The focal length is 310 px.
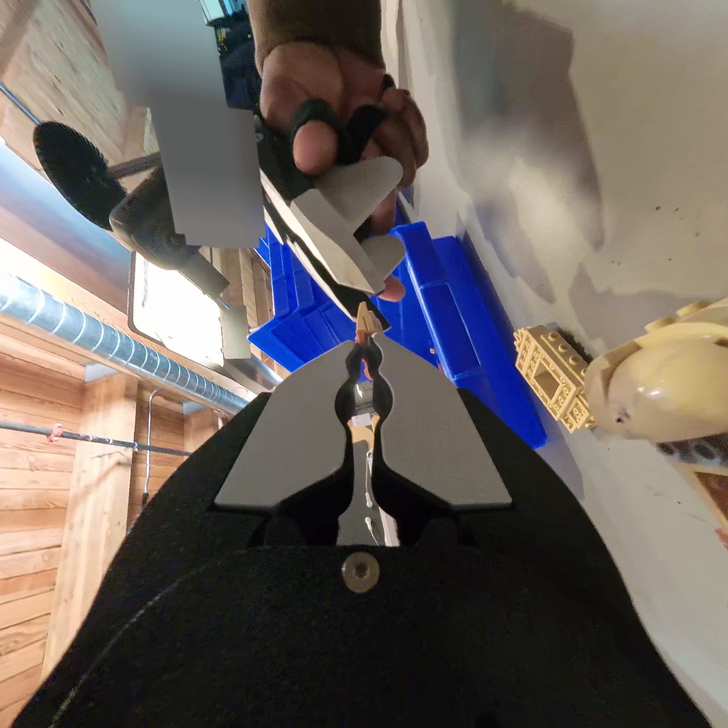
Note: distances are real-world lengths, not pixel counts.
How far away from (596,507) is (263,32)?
0.327 metres

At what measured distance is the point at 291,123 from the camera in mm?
148

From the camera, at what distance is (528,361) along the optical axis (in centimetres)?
17.1

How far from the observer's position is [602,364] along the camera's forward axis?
0.075 metres

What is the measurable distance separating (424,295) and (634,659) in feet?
0.700

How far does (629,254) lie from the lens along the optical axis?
0.356 feet

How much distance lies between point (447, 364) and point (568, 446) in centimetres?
8.7

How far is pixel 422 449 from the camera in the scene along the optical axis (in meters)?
0.076

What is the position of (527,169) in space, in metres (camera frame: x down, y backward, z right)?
(-0.096, -0.151, 0.081)

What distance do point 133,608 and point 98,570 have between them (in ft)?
9.859

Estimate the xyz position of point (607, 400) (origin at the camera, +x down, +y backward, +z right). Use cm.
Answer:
(0.9, -7.2, 5.7)

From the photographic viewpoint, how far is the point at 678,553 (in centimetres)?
12.4

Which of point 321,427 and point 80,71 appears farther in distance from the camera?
point 80,71

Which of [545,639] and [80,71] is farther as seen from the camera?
[80,71]

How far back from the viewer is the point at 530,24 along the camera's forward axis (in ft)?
0.406

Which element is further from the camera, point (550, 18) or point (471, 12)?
point (471, 12)

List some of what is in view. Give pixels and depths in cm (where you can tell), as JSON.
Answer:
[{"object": "small orange-brown plate", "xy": [361, 336]}, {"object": "tan tile", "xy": [367, 315], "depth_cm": 14.5}]

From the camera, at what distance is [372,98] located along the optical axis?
187 millimetres
